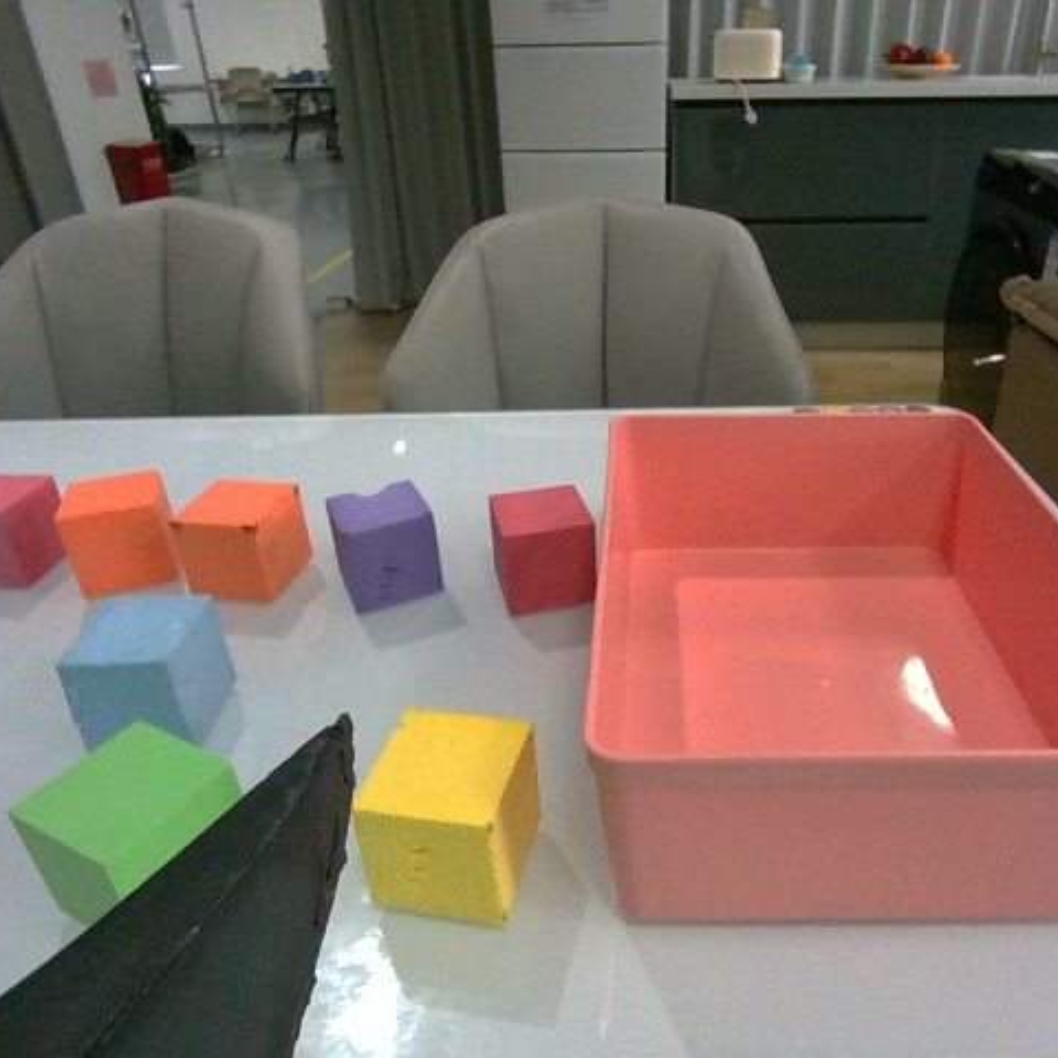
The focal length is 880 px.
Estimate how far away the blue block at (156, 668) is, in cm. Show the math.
Actual span: about 8.7 cm
Endpoints: (60, 675), (232, 664)
Apparent span = sqrt((232 - 60)^2 + (675 - 664)^2) = 172 px
Depth = focal length * actual span / apparent span = 880 * 8.7 / 172 = 44.5 cm
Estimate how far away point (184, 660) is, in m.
0.455
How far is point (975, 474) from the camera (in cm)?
57.8
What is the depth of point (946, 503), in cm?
61.8
